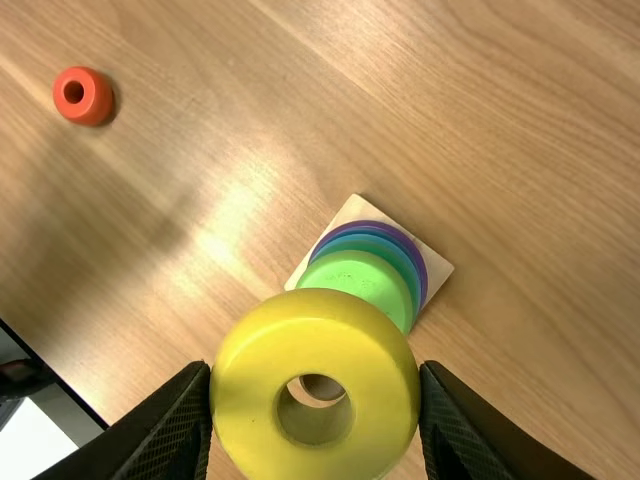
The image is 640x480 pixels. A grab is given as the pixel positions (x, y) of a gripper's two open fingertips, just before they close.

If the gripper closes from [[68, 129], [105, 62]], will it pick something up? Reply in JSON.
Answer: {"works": true}

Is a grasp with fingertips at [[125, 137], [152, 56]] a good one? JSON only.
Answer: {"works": false, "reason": "misses"}

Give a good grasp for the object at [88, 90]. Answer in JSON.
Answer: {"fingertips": [[78, 138], [103, 59]]}

